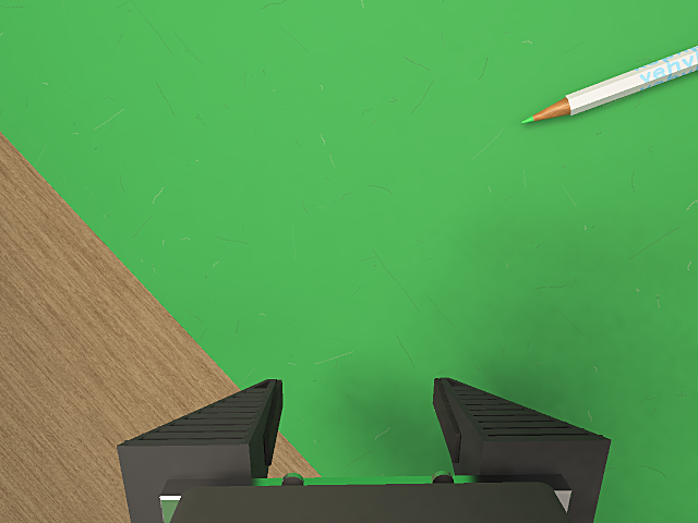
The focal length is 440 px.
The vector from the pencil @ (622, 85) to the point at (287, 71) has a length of 6.4 in.
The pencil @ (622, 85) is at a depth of 7.4 in.
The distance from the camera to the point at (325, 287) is 10.3 in.
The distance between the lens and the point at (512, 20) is 8.0 in.
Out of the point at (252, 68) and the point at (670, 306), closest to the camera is the point at (670, 306).
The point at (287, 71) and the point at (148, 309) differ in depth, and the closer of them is the point at (287, 71).
